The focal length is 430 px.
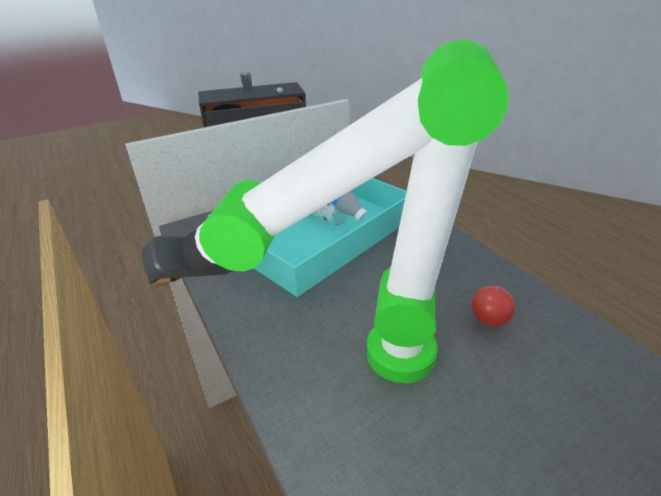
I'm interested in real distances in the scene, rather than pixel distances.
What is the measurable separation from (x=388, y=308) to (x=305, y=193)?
0.705ft

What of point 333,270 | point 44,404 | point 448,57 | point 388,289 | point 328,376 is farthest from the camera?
point 44,404

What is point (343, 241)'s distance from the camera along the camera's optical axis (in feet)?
3.019

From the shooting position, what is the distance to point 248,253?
0.566 metres

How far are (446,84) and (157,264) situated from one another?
1.458 feet

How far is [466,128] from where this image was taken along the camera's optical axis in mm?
454

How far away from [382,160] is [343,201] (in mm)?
496

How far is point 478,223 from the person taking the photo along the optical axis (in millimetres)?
2779

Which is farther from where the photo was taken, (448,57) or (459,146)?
(459,146)

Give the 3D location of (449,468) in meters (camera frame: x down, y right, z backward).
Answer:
(0.300, 0.161, -0.585)

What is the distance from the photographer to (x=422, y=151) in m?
0.507

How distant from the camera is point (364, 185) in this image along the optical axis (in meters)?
1.166

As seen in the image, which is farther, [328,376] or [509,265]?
[509,265]

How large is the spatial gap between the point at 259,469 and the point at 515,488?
1168mm

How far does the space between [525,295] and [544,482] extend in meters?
0.381

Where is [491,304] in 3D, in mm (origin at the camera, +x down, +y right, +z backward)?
(100, 283, -758)

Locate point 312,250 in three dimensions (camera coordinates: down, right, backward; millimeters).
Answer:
(5, -41, -1004)

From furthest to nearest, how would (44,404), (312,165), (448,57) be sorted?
(44,404) → (312,165) → (448,57)

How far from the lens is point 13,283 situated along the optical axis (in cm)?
239.6

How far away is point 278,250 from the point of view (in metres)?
1.007

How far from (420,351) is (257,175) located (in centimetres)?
81.0

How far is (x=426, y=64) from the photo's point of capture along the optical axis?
494 millimetres

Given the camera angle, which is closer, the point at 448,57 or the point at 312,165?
the point at 448,57
